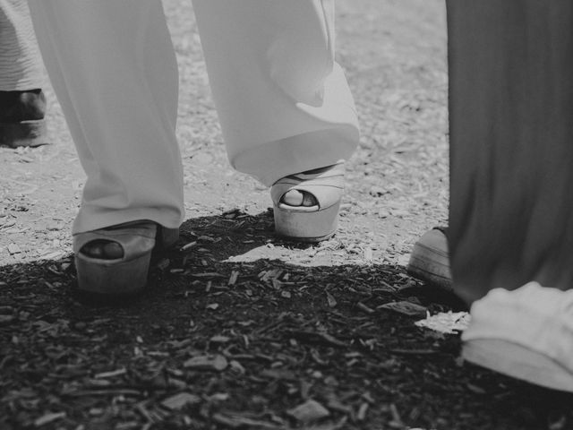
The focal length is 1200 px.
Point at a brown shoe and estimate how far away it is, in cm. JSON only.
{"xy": [431, 259], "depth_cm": 156.3}
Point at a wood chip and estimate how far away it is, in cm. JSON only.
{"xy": [405, 308], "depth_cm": 156.0}
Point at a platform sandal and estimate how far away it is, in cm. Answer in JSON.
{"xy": [124, 265], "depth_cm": 153.2}
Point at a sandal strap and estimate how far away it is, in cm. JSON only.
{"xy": [123, 236], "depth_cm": 153.5}
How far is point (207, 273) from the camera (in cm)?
164.4
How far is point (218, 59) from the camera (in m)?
1.673
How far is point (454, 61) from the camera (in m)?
1.445
